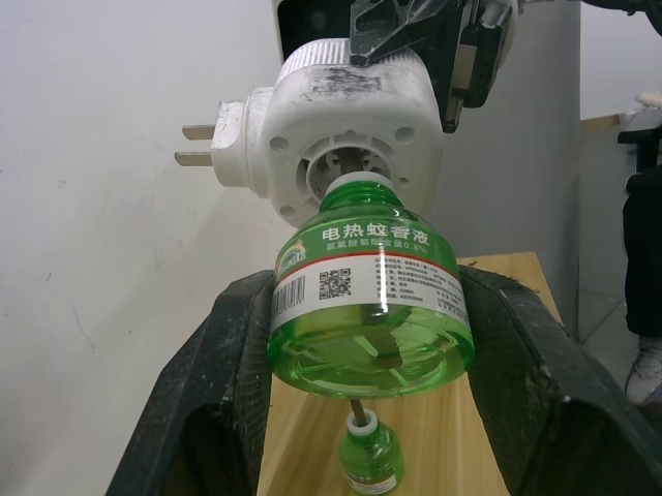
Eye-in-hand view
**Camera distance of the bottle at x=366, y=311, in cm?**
approx. 6.9 centimetres

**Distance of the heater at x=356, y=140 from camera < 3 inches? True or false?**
false

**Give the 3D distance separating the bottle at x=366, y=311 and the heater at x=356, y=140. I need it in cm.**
approx. 5.3 centimetres

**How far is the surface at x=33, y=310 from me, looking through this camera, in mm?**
approx. 251 millimetres

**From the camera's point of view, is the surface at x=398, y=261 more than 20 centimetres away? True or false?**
false

